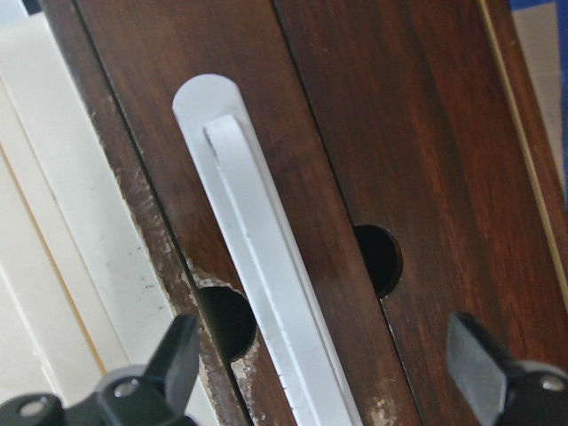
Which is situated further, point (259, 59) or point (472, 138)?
point (472, 138)

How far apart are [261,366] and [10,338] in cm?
11.4

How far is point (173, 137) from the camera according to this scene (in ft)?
0.599

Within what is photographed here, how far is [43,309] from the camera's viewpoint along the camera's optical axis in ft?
0.613

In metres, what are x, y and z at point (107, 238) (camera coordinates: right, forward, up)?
(-0.083, 0.188, -0.012)

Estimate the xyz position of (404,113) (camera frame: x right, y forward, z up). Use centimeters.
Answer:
(5.5, 20.0, 4.7)

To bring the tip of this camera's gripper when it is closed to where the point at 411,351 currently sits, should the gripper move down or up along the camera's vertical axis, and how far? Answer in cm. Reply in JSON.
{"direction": "down", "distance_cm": 3.3}

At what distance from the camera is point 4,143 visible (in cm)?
17.9

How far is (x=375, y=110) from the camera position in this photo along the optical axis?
198 millimetres

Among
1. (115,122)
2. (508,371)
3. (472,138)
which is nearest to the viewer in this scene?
(508,371)

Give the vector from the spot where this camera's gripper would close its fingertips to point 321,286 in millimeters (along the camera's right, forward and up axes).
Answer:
(3, 41, 3)

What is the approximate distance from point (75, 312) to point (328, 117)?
14.7 cm

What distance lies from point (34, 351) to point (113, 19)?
15.2 cm

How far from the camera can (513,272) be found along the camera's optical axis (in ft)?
0.714

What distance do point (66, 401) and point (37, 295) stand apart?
113mm

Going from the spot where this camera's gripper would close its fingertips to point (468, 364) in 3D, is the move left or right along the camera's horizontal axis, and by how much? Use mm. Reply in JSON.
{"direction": "right", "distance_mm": 41}

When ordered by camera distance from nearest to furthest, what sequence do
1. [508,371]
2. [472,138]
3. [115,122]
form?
[508,371] → [115,122] → [472,138]

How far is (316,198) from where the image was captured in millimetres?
196

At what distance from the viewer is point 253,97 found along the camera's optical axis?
0.187 meters

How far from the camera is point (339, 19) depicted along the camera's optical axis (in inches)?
7.54

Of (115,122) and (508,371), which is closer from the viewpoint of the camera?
(508,371)

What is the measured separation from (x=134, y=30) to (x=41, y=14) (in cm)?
4.0

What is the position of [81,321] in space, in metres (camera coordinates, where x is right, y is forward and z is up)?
(-0.096, 0.190, -0.050)

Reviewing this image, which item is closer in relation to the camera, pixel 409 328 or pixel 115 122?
pixel 115 122

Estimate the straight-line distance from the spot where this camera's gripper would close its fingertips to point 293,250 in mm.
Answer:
36

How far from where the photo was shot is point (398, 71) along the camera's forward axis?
19.8cm

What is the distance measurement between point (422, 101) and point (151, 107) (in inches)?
4.97
